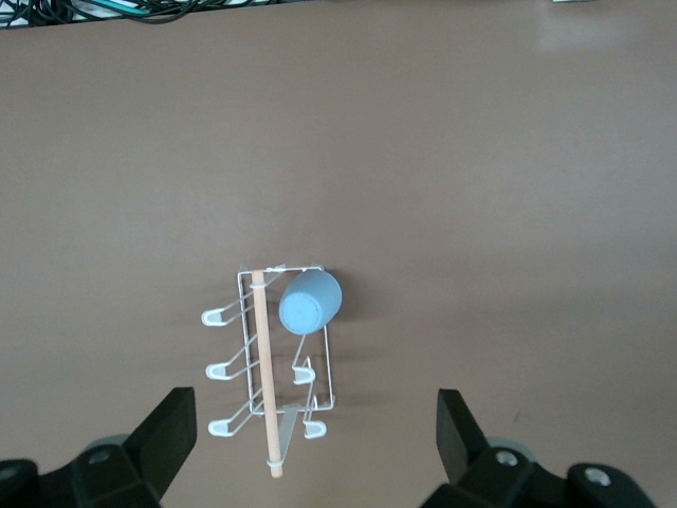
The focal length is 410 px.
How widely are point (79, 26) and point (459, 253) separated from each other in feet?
2.244

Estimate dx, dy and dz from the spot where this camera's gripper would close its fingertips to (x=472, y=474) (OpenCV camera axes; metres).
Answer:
(0.042, -0.010, -0.065)

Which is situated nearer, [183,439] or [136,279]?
[183,439]

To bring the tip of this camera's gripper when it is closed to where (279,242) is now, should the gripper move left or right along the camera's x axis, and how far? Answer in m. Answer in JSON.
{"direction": "left", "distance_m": 0.087}

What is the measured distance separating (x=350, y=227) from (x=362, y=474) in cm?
40.4

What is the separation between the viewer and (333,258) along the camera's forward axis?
25.39 inches

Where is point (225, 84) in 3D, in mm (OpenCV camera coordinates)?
(-179, -269, 630)

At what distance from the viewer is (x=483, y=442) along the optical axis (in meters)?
0.116

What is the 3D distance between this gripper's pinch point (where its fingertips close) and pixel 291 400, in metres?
0.529

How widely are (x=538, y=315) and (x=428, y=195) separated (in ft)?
0.851

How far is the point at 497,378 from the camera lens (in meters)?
0.654

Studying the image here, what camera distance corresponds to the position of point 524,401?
65.5cm

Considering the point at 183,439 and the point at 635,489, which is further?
the point at 183,439

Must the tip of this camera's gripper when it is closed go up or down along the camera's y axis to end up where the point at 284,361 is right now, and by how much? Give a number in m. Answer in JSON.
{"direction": "down", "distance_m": 0.102}

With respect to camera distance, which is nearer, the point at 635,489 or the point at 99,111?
the point at 635,489

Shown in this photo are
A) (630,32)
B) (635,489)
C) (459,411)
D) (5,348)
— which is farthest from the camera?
(5,348)

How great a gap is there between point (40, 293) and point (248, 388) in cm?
36.7

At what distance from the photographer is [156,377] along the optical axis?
66.1cm

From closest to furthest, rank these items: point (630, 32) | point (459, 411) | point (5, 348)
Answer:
point (459, 411) → point (630, 32) → point (5, 348)

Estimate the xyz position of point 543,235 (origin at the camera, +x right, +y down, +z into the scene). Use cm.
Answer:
(31.5, -3.6, 63.8)

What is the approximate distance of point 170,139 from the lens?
63.7 centimetres

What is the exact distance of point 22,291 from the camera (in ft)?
2.143

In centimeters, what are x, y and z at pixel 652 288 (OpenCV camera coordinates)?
(49.0, 4.7, 64.1)

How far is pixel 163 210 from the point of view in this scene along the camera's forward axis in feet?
2.113

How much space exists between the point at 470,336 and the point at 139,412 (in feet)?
1.806

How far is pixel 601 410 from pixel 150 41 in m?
0.919

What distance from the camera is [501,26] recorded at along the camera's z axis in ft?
2.030
